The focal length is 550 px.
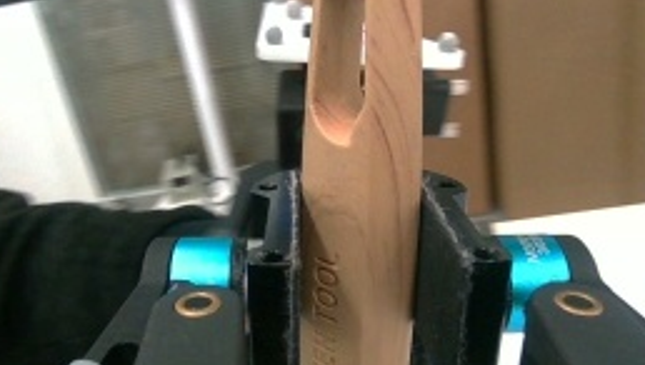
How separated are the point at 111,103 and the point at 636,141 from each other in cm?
210.9

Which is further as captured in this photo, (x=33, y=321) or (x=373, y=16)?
(x=33, y=321)

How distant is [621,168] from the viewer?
6.054ft

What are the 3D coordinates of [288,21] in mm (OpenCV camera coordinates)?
(-11, -53, 181)

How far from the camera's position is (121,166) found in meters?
2.578

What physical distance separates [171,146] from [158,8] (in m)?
0.617

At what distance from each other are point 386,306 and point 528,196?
1935 mm

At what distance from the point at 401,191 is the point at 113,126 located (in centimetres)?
262.5

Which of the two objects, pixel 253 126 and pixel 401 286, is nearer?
pixel 401 286

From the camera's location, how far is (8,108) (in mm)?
2319

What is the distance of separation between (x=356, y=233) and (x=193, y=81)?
7.139ft

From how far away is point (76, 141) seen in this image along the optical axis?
7.859 feet

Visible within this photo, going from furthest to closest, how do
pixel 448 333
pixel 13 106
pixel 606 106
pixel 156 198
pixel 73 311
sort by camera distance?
pixel 156 198 → pixel 13 106 → pixel 606 106 → pixel 73 311 → pixel 448 333

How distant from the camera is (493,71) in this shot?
179.0 cm

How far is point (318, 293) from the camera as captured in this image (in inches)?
3.61

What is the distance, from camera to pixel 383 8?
0.277ft

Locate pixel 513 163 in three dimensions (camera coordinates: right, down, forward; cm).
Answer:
(64.1, -6.2, 186.0)

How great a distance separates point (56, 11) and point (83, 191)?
2.624 feet

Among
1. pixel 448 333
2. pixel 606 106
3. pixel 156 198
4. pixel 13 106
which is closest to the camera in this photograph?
pixel 448 333

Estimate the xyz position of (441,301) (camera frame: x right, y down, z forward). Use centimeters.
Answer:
(1.8, 1.8, 8.2)

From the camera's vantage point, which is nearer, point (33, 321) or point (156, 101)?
point (33, 321)

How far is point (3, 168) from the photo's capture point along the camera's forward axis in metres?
2.396

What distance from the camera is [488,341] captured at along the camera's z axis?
0.075 metres
